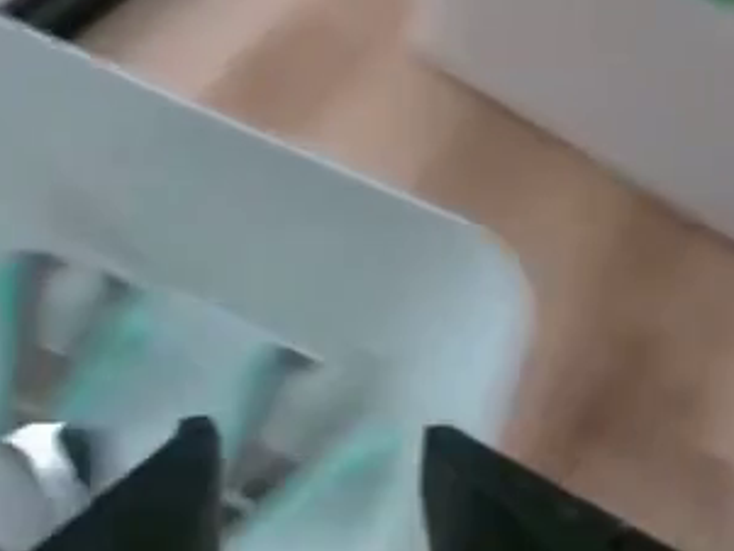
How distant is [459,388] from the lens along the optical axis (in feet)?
0.660

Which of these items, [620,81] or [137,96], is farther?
[620,81]

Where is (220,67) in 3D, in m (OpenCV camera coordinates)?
(-0.060, -0.084, 0.318)

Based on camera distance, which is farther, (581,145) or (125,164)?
(581,145)

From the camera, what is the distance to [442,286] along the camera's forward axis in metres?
0.207

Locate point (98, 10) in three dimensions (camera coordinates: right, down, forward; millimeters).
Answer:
(-109, -108, 314)

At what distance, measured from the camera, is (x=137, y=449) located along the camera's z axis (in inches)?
8.85

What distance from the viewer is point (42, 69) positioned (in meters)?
0.200

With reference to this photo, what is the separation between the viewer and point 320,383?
0.248 metres

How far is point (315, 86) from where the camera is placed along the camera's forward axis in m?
0.324

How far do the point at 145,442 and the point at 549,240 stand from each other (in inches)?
6.65

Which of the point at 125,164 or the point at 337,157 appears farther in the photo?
the point at 337,157

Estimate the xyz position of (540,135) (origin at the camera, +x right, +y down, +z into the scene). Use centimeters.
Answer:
(6.8, -5.6, 33.7)

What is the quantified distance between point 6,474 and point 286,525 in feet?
0.271

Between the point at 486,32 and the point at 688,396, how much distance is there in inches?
6.00

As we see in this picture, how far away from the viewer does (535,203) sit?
0.317 meters

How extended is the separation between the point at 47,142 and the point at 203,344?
0.254 feet

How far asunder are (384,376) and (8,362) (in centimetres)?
11.5

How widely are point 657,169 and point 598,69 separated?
0.152 ft

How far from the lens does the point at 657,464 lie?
0.270 meters

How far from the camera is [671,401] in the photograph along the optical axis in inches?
11.19
